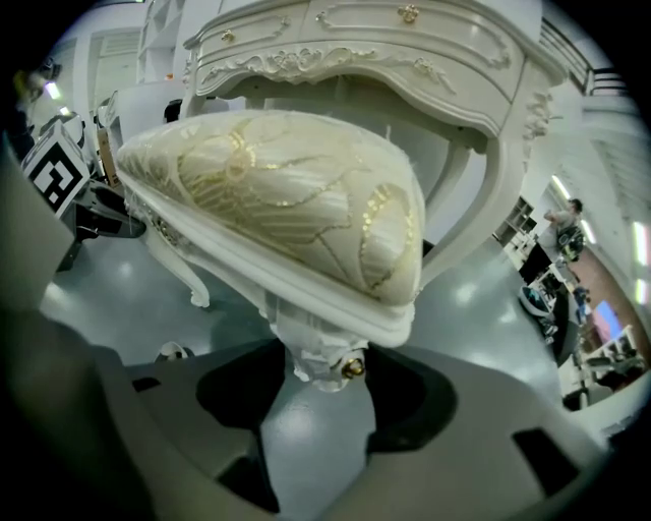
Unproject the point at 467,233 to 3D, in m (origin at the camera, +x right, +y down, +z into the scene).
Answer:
(0.265, -0.056, 0.231)

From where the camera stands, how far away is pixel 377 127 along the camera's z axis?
464 millimetres

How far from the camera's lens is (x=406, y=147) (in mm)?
476

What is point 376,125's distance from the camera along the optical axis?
1.509 ft

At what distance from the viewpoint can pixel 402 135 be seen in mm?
450

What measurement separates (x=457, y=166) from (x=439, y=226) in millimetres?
294

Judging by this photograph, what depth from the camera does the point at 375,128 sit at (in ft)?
1.54

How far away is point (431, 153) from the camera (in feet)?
1.47

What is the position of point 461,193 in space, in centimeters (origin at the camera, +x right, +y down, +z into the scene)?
(54.6, -28.4, 48.2)

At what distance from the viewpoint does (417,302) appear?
52.5 cm

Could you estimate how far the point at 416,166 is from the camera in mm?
511

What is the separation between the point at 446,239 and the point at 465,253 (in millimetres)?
55

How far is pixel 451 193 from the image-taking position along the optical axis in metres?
0.46

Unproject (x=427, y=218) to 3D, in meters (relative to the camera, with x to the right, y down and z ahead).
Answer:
(0.406, -0.182, 0.550)

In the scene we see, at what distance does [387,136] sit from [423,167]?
18.9cm
